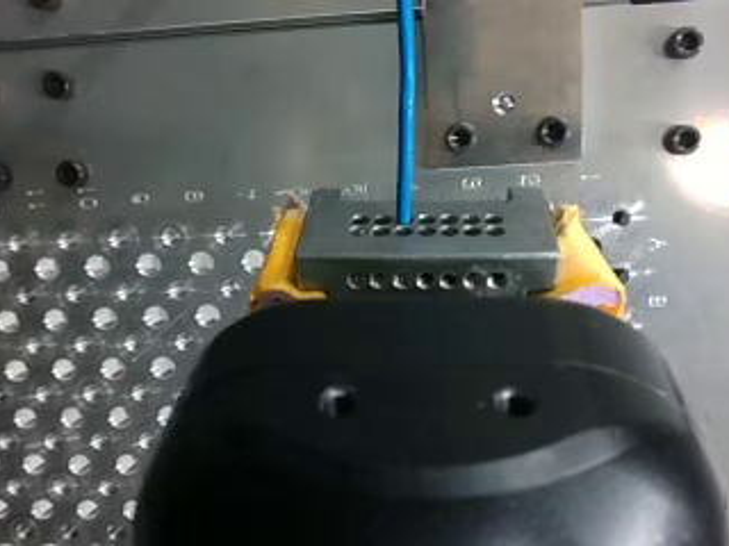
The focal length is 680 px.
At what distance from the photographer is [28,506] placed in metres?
0.289

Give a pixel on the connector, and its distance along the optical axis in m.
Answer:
(424, 233), 0.119 m

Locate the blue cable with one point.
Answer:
[408,103]

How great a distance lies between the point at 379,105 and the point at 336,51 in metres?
0.023

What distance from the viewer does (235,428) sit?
7.1 centimetres

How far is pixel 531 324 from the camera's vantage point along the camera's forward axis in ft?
0.267

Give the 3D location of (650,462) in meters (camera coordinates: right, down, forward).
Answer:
(0.028, 0.019, 0.066)

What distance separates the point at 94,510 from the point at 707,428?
24.1 cm

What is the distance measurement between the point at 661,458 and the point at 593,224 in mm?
176

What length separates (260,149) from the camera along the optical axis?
0.245 meters

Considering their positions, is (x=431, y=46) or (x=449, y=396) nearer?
(x=449, y=396)

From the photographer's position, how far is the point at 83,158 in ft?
0.838

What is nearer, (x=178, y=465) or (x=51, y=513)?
(x=178, y=465)

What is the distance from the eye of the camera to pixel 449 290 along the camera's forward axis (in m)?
0.115

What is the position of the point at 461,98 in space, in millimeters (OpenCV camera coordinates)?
(32, -58, 227)

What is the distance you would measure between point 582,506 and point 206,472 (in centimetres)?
3.7

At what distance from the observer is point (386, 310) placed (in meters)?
0.086

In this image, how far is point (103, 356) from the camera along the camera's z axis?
0.270 meters

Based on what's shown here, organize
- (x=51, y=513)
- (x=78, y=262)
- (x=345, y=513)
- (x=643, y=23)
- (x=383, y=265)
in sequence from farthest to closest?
(x=51, y=513) > (x=78, y=262) > (x=643, y=23) > (x=383, y=265) > (x=345, y=513)
